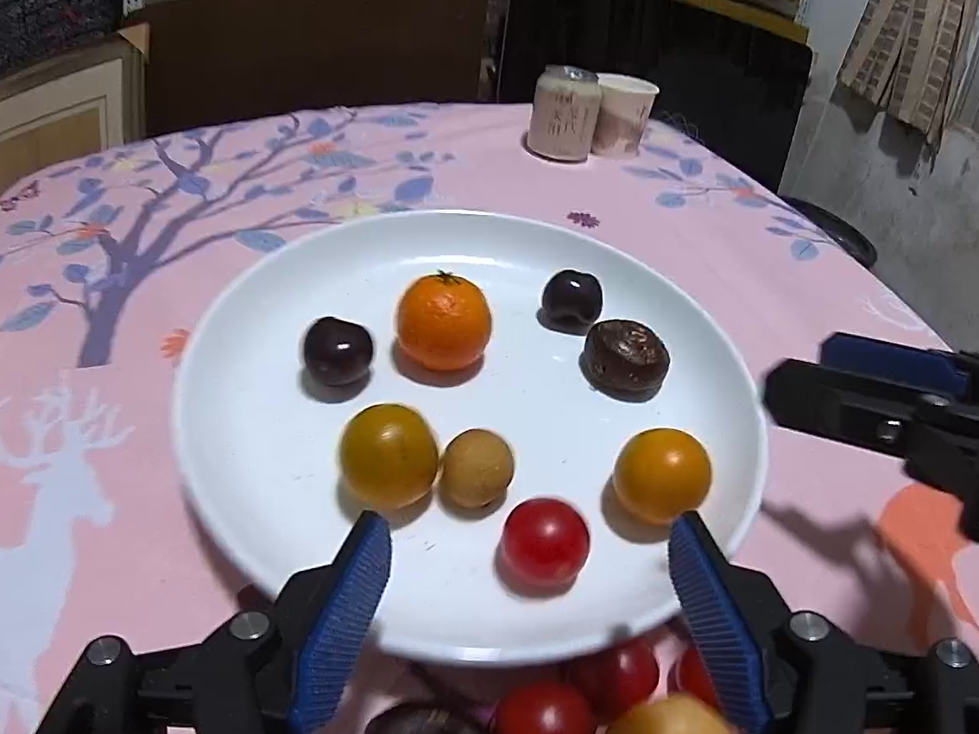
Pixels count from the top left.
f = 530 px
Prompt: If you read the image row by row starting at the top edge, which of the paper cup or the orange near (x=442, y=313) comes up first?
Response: The paper cup.

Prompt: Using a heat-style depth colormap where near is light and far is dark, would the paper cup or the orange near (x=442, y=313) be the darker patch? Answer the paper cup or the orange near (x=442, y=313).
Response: The paper cup.

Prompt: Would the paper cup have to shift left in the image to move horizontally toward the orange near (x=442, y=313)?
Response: Yes.

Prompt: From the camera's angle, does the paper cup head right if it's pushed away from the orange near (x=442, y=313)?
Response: Yes.

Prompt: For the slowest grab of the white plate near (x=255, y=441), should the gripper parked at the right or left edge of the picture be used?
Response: Right.

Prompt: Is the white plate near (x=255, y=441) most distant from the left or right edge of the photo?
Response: Right.

